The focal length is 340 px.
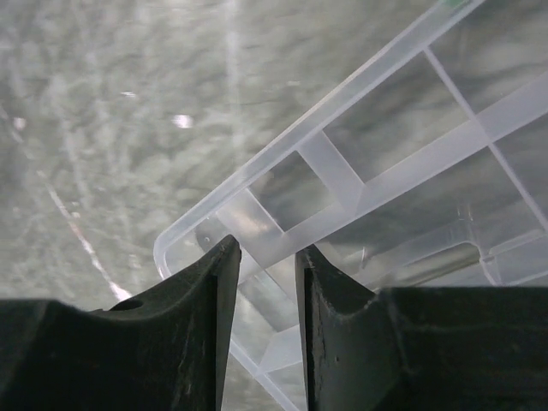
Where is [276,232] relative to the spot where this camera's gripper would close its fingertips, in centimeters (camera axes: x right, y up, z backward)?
(0.1, 0.3, -1.2)

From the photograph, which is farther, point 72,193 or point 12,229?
point 12,229

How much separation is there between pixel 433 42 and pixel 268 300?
0.466 feet

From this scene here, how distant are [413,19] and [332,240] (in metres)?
0.09

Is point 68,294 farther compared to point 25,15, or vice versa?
point 68,294

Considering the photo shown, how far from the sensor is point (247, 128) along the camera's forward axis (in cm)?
14.3

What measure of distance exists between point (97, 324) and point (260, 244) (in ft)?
0.41

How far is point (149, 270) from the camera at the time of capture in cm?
21.0

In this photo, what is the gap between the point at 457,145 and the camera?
11.8cm

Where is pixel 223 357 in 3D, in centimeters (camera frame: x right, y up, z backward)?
(-2.1, -5.7, -12.3)

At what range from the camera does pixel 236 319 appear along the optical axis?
20.2 centimetres

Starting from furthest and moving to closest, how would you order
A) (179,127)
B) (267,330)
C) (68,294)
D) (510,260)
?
1. (68,294)
2. (267,330)
3. (179,127)
4. (510,260)

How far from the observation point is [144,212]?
0.19 m

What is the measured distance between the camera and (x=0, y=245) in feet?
0.86

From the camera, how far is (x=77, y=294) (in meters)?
0.26

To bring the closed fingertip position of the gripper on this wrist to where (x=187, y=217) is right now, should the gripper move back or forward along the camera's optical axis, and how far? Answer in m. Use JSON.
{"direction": "forward", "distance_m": 0.024}

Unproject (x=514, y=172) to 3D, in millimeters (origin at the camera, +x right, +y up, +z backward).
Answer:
(81, 11, -116)

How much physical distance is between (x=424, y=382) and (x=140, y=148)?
0.546 ft

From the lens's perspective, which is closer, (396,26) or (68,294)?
(396,26)

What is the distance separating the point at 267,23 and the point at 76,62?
99 millimetres

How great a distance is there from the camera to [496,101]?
0.354ft

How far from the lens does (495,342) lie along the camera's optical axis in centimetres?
3.1

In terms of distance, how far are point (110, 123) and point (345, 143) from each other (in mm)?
117

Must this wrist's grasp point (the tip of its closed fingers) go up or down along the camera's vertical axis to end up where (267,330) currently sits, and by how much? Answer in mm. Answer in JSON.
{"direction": "down", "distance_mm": 58}

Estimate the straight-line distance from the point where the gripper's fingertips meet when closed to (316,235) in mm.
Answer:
20

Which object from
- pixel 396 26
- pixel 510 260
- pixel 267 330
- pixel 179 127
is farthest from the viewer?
pixel 267 330

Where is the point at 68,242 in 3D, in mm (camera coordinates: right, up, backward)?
(-145, -27, -227)
